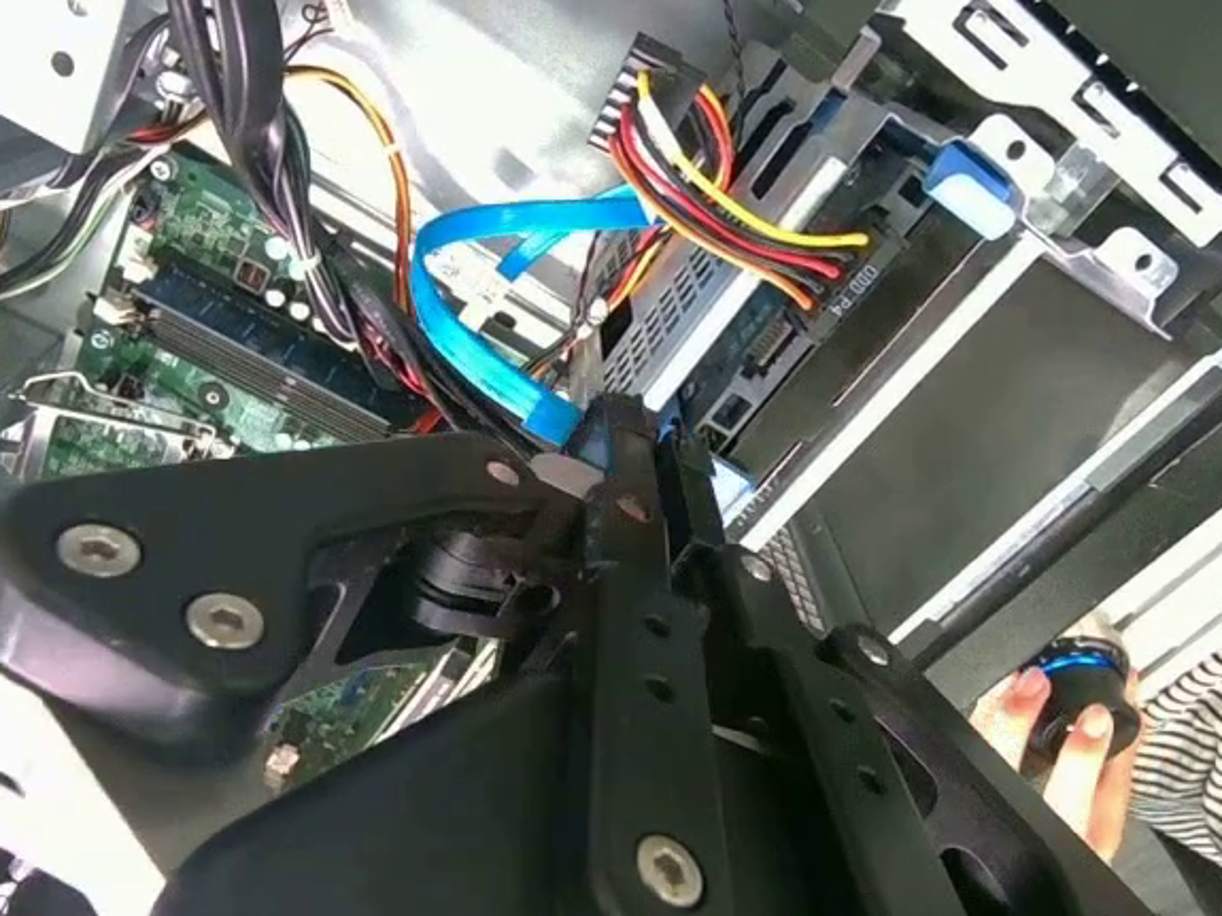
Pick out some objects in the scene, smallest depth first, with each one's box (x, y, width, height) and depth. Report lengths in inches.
1. blue plastic latch: [924, 142, 94, 98], 5.7 in
2. black wire bundle: [170, 0, 225, 387], 6.7 in
3. black RAM module: [134, 261, 291, 181], 11.0 in
4. green motherboard: [30, 153, 408, 635], 12.2 in

